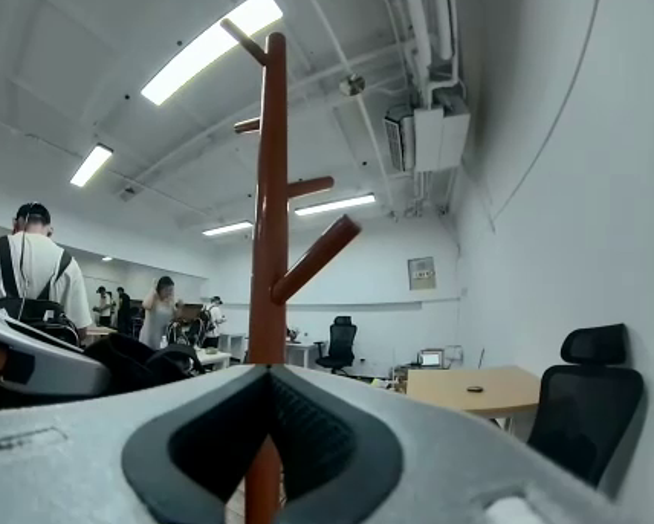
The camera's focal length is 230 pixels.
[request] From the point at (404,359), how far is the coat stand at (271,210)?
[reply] around 447.6 centimetres
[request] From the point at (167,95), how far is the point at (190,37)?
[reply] around 87.4 centimetres
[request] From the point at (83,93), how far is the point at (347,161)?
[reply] around 369.7 centimetres
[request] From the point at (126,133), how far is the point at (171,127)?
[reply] around 76.1 centimetres
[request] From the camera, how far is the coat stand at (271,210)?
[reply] around 19.8 centimetres
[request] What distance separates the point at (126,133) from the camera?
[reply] around 212.0 centimetres
